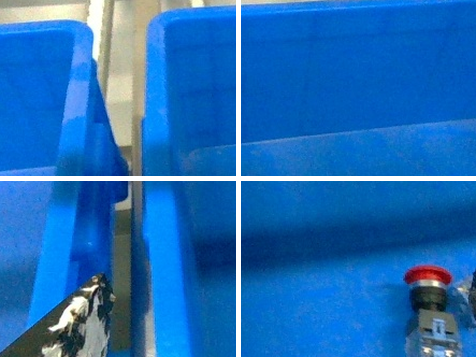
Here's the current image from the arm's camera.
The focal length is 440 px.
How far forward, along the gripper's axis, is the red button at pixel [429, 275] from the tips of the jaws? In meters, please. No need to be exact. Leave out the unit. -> 0.20
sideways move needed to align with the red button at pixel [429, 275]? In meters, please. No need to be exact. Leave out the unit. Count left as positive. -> -0.13
